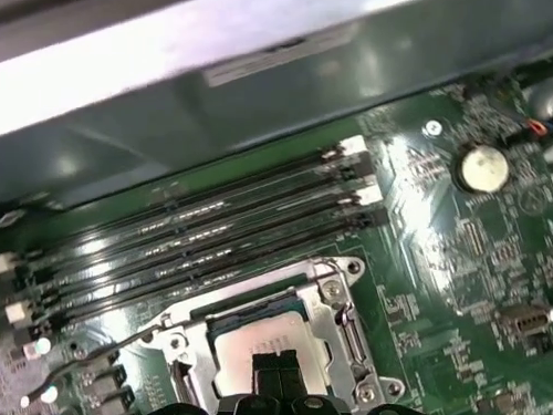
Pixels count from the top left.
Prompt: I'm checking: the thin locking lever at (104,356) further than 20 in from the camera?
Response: nope

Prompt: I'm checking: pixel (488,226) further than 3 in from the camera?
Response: yep

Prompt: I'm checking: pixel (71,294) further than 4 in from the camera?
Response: yep

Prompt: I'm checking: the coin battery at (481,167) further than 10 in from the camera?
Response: nope

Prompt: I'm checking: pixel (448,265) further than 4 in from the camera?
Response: yep

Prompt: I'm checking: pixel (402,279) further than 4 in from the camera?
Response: yep

